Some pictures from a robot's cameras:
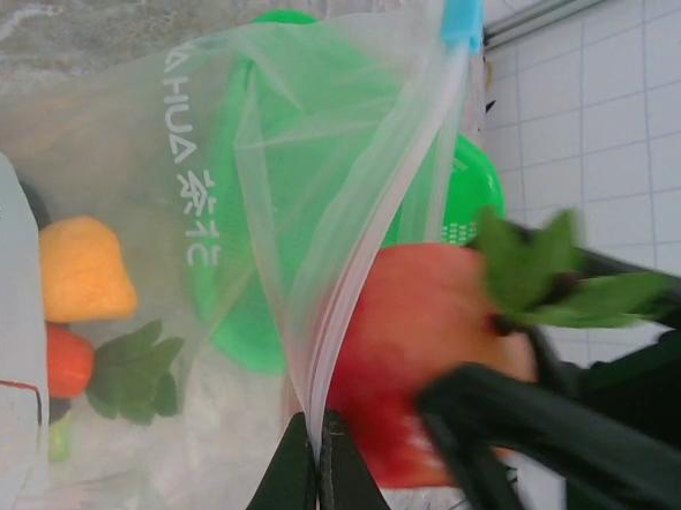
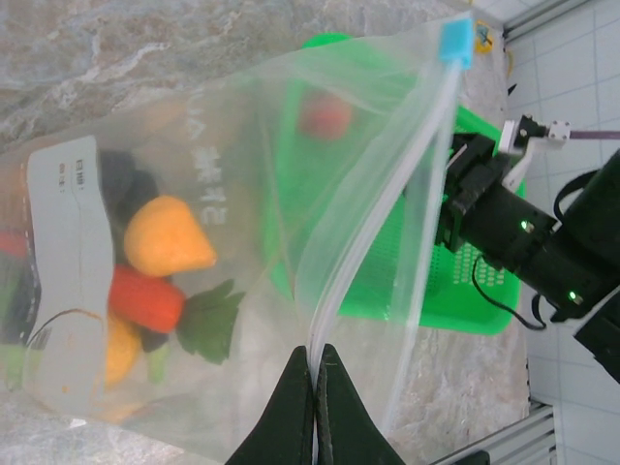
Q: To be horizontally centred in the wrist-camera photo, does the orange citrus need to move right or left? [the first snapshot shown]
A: right
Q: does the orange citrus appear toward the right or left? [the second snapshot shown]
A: left
